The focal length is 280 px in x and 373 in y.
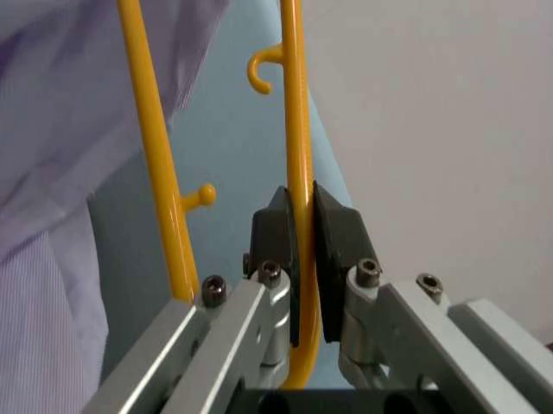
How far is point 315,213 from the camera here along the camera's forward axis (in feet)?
0.40

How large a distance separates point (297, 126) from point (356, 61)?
0.60 meters

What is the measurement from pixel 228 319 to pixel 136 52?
11.4 cm

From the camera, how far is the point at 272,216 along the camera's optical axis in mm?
114

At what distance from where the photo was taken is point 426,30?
621 millimetres

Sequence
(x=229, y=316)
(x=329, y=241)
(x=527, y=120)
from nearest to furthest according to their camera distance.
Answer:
(x=229, y=316) → (x=329, y=241) → (x=527, y=120)

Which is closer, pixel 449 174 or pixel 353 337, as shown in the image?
pixel 353 337

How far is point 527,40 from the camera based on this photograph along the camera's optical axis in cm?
58.1

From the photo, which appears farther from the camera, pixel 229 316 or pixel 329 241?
pixel 329 241

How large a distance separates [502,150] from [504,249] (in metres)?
0.16

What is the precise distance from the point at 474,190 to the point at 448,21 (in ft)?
0.92

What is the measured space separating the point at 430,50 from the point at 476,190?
0.25 m

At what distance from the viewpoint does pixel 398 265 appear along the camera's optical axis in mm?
649

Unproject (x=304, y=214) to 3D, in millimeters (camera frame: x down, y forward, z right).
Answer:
(2, 124, 13)

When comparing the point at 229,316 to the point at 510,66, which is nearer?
the point at 229,316

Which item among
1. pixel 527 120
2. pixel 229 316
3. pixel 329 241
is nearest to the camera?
pixel 229 316

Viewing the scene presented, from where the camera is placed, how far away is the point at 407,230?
0.65m

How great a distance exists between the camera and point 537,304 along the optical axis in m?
0.60

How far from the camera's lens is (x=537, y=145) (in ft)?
1.92

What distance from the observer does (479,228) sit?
0.61 metres

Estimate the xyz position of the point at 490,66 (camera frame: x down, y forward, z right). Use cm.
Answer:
(-22.2, 59.8, 45.5)

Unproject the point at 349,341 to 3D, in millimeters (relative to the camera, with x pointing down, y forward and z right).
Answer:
(33, 93, 25)

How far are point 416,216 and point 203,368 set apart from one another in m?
0.67
